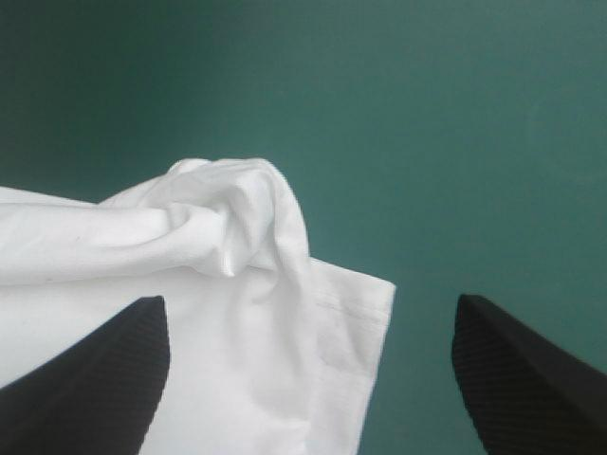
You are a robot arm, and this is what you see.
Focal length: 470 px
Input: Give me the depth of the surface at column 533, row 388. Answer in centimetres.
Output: Around 8.4 cm.
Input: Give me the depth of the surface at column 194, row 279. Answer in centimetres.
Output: Around 24.8 cm.
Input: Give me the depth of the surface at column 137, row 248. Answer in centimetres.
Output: Around 22.5 cm.
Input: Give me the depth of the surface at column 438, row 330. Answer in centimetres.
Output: Around 25.5 cm.
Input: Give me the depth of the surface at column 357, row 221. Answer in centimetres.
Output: Around 26.8 cm.
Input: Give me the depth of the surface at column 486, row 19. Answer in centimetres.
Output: Around 31.0 cm.
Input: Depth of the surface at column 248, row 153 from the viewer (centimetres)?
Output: Its depth is about 27.2 cm.
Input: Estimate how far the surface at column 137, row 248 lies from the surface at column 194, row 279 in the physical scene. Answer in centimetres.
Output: ~3.7 cm
